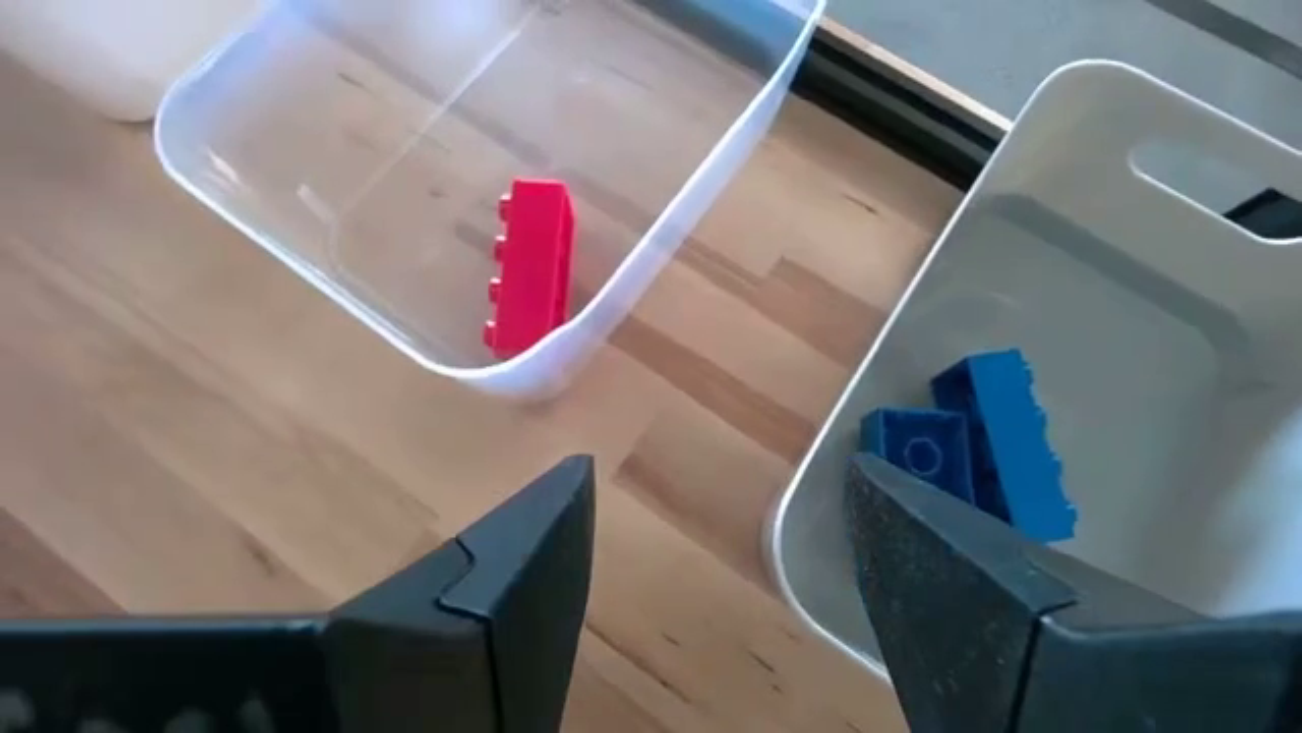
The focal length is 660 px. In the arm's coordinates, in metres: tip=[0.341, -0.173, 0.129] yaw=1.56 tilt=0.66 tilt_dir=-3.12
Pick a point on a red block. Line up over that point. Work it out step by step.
Red block: at (534, 265)
Where the gripper would land: (701, 533)
Error right in the image: about -0.059 m
Error up in the image: about 0.088 m
Image right, in the arm's axes = (cos(yaw), sin(yaw)) = (cos(1.56), sin(1.56)) = (0.011, 1.000)
Image up, in the arm's axes = (-sin(yaw), cos(yaw)) = (-1.000, 0.011)
Move = error right * image right + error up * image up = -0.059 * (0.011, 1.000) + 0.088 * (-1.000, 0.011) = (-0.089, -0.058) m
Target = tip + move = (0.341, -0.173) + (-0.089, -0.058) = (0.252, -0.231) m
Distance to move = sqrt((-0.089)^2 + (-0.058)^2) = 0.106 m
Lined up before the move (within 0.02 m)? 0.106 >= 0.02, so no
